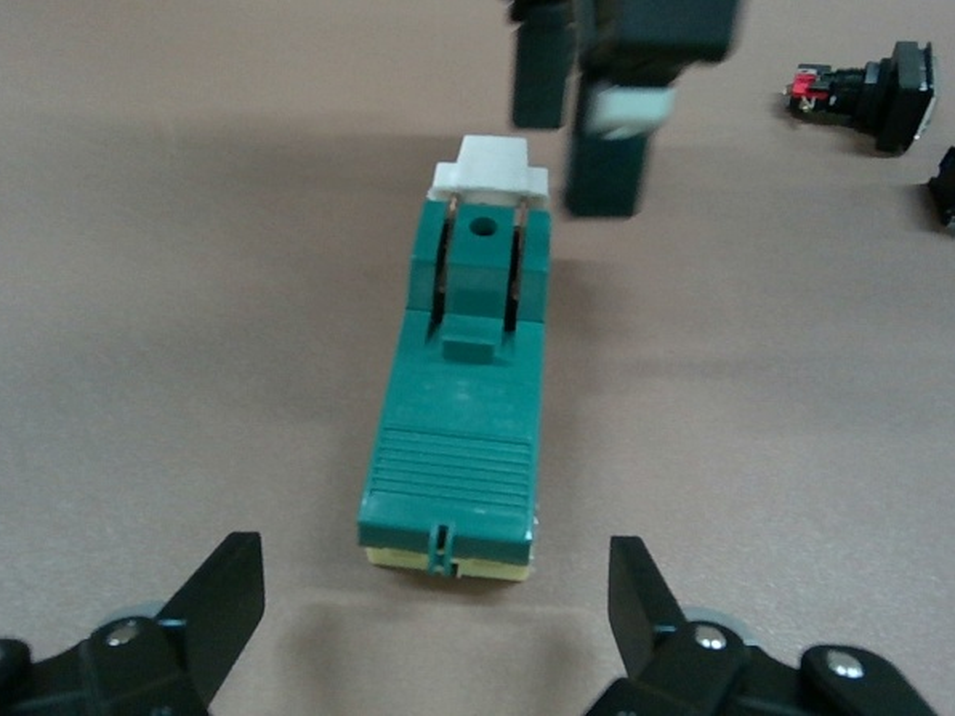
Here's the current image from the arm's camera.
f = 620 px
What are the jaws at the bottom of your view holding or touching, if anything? My jaws at the bottom of the view aren't holding or touching anything.
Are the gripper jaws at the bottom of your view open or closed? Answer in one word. Open
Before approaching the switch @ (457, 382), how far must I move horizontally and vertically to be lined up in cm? 0.6 cm to the right / 4.9 cm up
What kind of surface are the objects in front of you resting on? A plain beige-brown surface
